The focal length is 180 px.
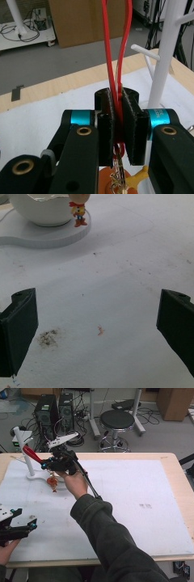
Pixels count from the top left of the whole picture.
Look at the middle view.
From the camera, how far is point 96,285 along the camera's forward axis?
0.790 feet

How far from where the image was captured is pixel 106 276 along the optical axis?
0.834 ft

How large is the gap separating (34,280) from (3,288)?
1.63 inches

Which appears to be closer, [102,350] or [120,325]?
[102,350]

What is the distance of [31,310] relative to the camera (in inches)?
3.48

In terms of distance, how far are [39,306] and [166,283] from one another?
17.3 cm

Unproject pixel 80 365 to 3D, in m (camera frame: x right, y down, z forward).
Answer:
(-0.016, 0.069, 0.162)

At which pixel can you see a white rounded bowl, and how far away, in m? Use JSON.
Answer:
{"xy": [41, 209], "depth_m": 0.267}

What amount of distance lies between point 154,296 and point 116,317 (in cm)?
6.4

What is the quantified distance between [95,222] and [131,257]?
14.0 cm

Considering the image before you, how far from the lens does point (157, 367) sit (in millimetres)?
169

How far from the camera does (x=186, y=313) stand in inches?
3.35

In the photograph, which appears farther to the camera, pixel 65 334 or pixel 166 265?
pixel 166 265

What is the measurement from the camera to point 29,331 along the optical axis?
86 mm

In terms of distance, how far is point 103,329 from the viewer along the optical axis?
192mm

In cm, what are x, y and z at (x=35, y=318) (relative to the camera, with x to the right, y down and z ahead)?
(-3.4, 1.6, 9.5)

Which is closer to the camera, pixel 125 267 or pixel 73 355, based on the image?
pixel 73 355

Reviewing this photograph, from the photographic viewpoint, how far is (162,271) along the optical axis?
27.2cm
